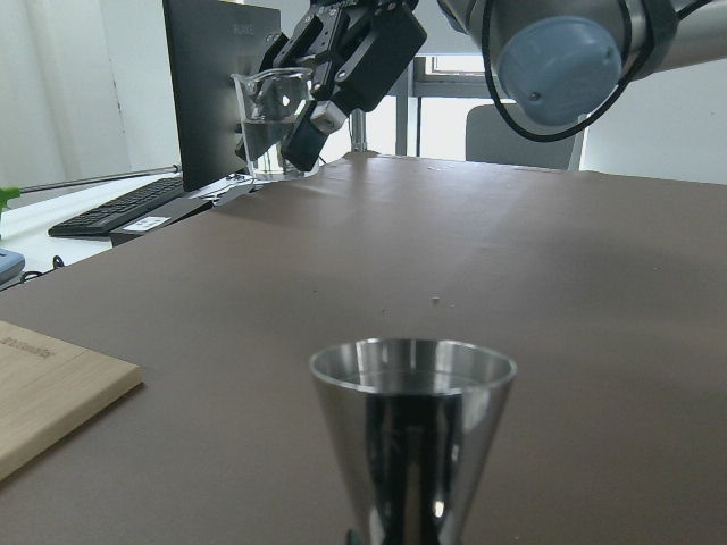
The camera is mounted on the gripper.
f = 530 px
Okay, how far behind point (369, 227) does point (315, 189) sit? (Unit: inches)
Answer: 8.9
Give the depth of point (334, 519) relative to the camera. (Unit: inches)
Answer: 13.1
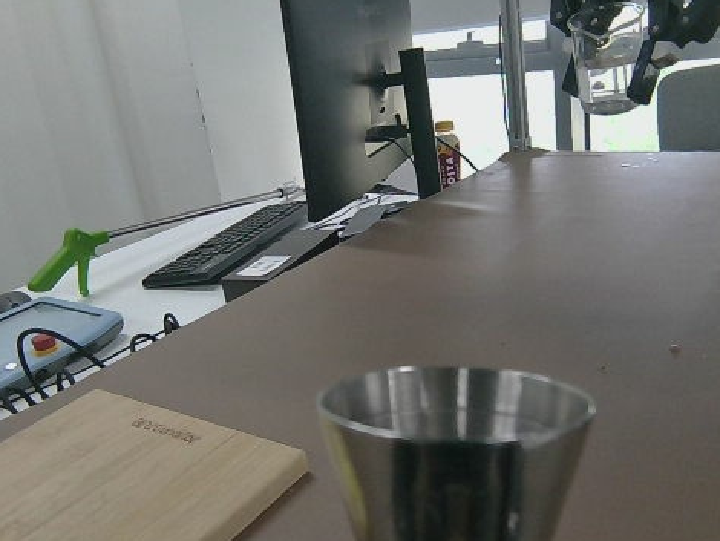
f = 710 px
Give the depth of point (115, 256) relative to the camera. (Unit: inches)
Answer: 57.0
